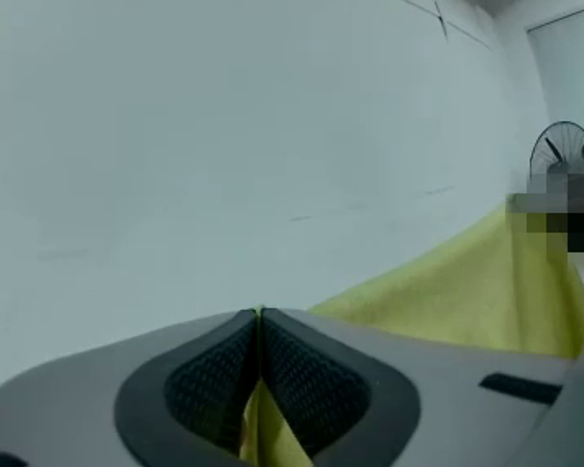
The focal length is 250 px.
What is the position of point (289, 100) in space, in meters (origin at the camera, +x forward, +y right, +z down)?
(0.759, 0.002, -0.445)

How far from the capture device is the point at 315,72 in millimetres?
792

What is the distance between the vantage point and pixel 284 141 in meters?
0.770

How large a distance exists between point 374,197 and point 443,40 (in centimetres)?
125.6

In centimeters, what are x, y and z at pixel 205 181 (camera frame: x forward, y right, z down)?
(67.1, -24.7, -14.9)

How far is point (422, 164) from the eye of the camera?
1.110 m

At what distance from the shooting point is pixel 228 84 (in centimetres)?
65.7

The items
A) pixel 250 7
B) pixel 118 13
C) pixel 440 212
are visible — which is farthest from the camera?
pixel 440 212

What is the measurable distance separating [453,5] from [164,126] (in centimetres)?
228.3

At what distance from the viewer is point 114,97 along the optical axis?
1.668 ft

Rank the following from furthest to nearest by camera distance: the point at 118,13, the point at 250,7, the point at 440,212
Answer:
1. the point at 440,212
2. the point at 250,7
3. the point at 118,13

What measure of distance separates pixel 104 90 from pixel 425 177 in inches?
52.59

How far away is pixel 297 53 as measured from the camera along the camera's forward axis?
2.460 feet

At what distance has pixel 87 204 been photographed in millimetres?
526

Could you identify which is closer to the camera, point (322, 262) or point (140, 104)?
point (140, 104)

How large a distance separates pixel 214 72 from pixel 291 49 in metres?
0.310

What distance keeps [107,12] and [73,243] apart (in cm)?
71.8

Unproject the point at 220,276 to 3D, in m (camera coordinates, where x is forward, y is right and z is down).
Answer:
(0.729, -0.211, 0.133)

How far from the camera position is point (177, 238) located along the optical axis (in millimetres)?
657

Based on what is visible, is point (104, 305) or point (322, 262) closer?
point (104, 305)

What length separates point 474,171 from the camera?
138.5cm

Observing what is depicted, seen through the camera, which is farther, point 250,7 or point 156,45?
point 250,7

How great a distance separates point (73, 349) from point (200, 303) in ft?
1.395
